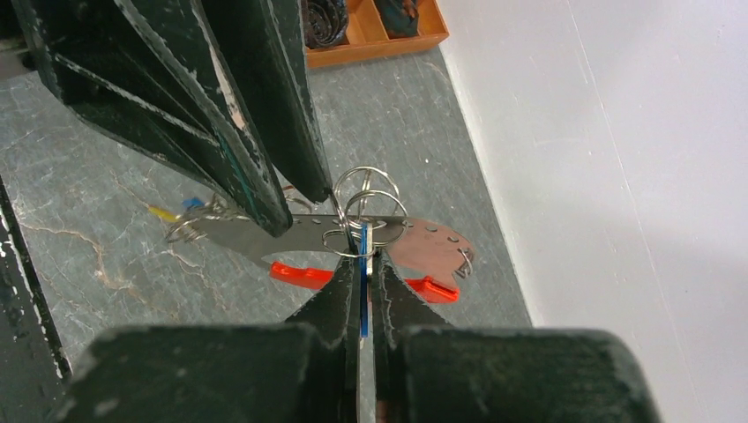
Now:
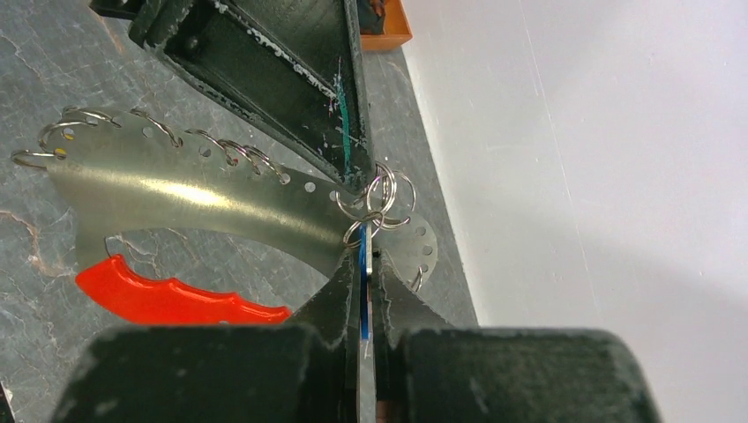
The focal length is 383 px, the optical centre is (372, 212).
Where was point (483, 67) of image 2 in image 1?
[526, 59]
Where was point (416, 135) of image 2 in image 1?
[458, 134]
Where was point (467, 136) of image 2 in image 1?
[513, 132]
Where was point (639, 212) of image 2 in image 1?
[715, 205]
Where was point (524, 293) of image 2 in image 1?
[582, 296]
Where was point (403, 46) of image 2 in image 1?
[440, 45]
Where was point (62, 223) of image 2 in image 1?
[121, 240]
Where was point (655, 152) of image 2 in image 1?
[732, 136]
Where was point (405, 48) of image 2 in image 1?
[443, 47]
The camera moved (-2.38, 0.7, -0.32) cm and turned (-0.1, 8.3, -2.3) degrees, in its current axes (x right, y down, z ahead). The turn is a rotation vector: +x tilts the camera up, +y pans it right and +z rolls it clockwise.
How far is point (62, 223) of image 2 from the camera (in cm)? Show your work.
Same point in image 1: (121, 240)
Lens distortion: small
Without the rotation = (121, 240) rotated by (0.1, -8.3, 2.3) degrees = (32, 230)
Parallax in x = 32 - 62 = -30 px
Pixels from centre = 32 - 372 = -340 px
Depth = (focal length × move right - pixels from centre × move ahead) / parallax = (383 × (-2.38) - (-340) × (-0.32)) / (-30) = (-911.54 - 108.8) / (-30) = -1020.34 / (-30) = 34.0 cm
